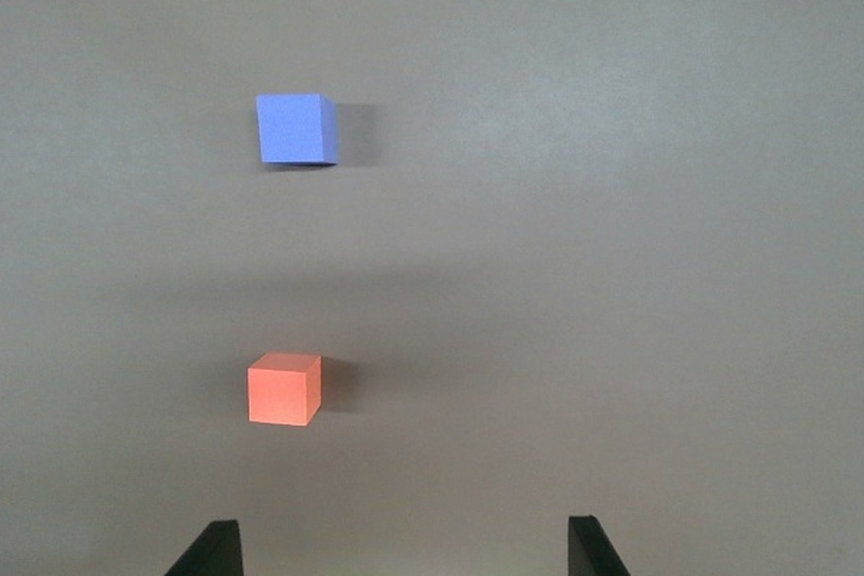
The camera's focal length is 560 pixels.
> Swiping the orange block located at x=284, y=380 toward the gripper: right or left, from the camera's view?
right
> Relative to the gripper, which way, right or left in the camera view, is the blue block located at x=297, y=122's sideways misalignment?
left
